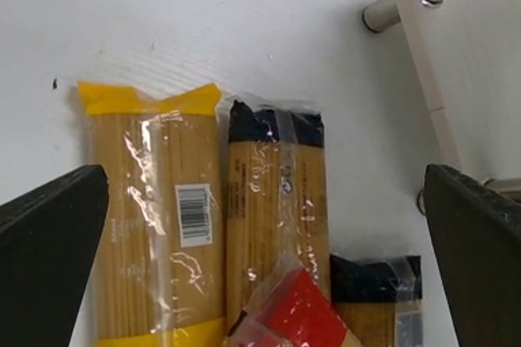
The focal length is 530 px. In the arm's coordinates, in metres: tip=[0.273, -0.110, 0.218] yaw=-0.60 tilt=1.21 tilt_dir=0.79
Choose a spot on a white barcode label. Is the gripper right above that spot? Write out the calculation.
White barcode label: pixel (192, 197)
Where the gripper would land: (135, 223)
Gap right in the picture ≈ 0.034 m
Gap up in the picture ≈ 0.017 m
Picture right, in the arm's axes = (cos(yaw), sin(yaw)) = (cos(-0.60), sin(-0.60)) = (0.825, -0.565)
Picture up, in the arm's axes = (-sin(yaw), cos(yaw)) = (0.565, 0.825)
Move = gap right · picture right + gap up · picture up = 0.034 · (0.825, -0.565) + 0.017 · (0.565, 0.825) = (0.038, -0.005) m
Goal = tip + move = (0.273, -0.110) + (0.038, -0.005) = (0.311, -0.115) m
Distance to move = √(0.038² + (-0.005)²) = 0.038 m
Lined up (within 0.02 m)? 0.038 ≥ 0.02, so no
